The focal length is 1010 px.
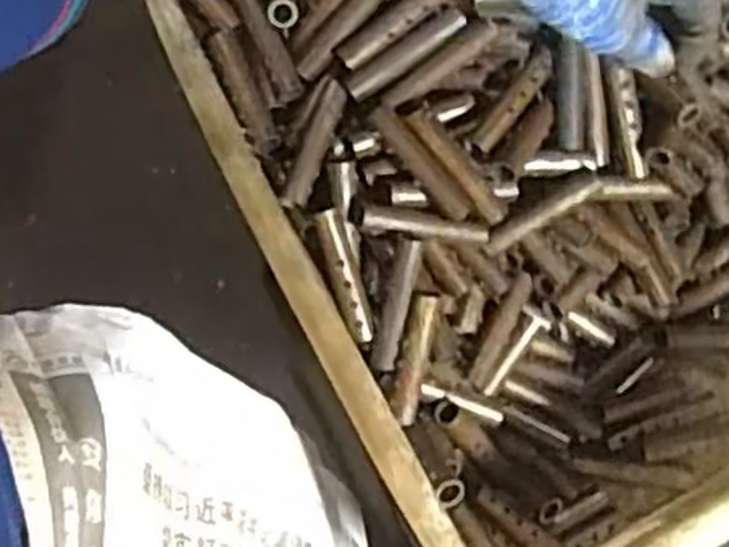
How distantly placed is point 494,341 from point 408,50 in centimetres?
17.6

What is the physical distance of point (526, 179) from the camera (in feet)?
1.934

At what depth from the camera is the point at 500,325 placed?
1.968 ft

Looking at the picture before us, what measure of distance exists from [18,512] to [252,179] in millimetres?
282

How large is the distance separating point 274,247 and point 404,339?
0.088 m

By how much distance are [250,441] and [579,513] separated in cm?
24.6

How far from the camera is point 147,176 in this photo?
146.4 cm

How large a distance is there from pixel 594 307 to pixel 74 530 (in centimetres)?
40.3

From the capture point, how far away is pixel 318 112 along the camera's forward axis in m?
0.570

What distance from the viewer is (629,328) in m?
0.658

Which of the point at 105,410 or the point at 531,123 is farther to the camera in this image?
the point at 531,123

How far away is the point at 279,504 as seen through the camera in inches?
20.24

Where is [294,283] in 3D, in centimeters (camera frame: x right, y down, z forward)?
(-3.7, 0.4, 53.6)

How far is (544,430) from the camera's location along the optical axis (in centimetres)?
61.7

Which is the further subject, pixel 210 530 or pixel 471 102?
pixel 471 102

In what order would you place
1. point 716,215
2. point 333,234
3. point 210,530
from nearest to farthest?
point 210,530, point 333,234, point 716,215

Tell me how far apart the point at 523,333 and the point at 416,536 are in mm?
156

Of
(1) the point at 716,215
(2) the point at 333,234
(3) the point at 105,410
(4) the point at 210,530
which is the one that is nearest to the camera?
(3) the point at 105,410

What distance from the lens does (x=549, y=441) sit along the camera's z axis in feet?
2.015

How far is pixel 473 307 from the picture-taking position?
606 millimetres

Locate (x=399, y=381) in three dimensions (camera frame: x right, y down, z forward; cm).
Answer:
(1.9, 5.9, 56.7)

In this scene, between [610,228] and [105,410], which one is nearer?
[105,410]

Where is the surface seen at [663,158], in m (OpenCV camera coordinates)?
(0.171, -0.066, 0.573)
